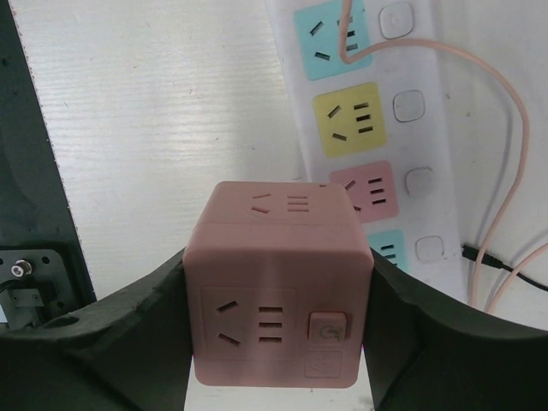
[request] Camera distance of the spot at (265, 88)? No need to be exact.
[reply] 22cm
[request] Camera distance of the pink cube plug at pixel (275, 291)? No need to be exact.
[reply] 11cm
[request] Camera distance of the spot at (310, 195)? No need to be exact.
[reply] 14cm
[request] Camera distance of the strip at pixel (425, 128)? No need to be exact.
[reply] 22cm
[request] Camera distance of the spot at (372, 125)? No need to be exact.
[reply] 22cm
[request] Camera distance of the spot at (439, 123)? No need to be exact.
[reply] 22cm
